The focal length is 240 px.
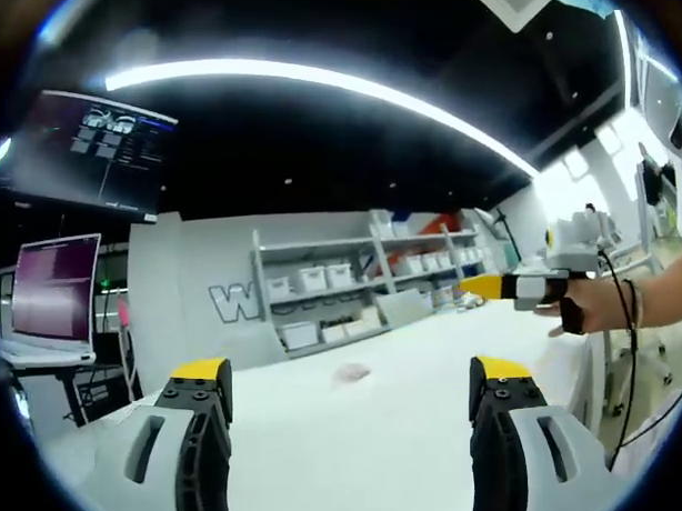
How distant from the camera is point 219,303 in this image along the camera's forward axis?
8.285 ft

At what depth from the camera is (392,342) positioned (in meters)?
0.925

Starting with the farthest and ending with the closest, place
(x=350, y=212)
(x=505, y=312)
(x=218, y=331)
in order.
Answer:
(x=350, y=212)
(x=218, y=331)
(x=505, y=312)

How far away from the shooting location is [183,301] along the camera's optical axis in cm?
230.9

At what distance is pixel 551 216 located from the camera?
138.27 inches

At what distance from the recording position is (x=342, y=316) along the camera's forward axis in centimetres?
315.9

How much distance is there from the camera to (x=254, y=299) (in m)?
2.758

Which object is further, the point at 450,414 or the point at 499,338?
the point at 499,338

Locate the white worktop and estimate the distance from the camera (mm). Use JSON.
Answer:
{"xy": [355, 448], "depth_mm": 181}

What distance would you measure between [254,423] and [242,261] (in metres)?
2.829

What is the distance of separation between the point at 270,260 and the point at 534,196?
5482 mm

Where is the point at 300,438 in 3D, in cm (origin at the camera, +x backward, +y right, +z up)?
(-22.3, -5.3, -22.3)

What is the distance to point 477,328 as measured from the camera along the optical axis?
60.0 centimetres

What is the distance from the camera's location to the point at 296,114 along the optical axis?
2.137 meters

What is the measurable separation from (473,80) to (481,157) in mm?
1688

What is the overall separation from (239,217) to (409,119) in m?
2.609

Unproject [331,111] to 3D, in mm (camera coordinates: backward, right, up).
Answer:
(-2212, -116, 1549)

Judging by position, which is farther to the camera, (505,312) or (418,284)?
(418,284)
